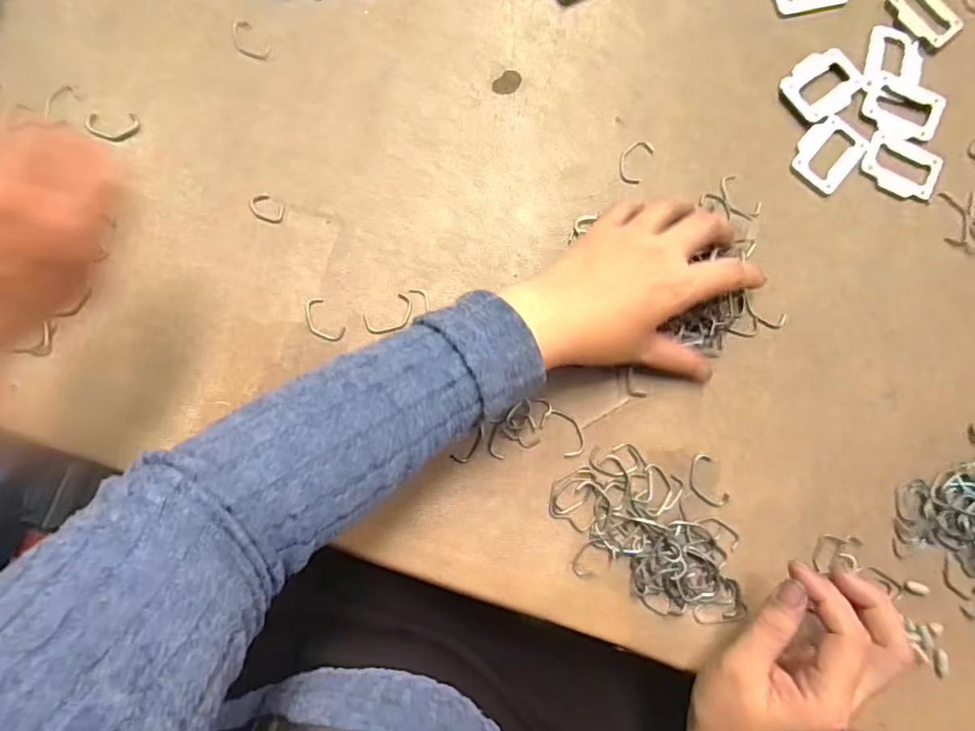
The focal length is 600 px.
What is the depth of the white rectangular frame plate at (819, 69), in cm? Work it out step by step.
Edge pixels: (793, 109), (850, 60)
True size ≈ 5.1 cm
Size in the image = √((850 − 793)² + (109 − 60)²) = 75 px
Depth = focal length × true size / size in the image = 600 × 5.1 / 75 = 40.8 cm
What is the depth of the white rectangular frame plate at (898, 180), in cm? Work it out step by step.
Edge pixels: (864, 154), (936, 182)
True size ≈ 5.1 cm
Size in the image = √((936 − 864)² + (182 − 154)²) = 77 px
Depth = focal length × true size / size in the image = 600 × 5.1 / 77 = 39.7 cm
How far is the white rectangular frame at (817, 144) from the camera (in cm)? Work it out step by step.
Edge pixels: (850, 126), (803, 181)
True size ≈ 4.8 cm
Size in the image = √((850 − 803)² + (181 − 126)²) = 72 px
Depth = focal length × true size / size in the image = 600 × 4.8 / 72 = 40.0 cm
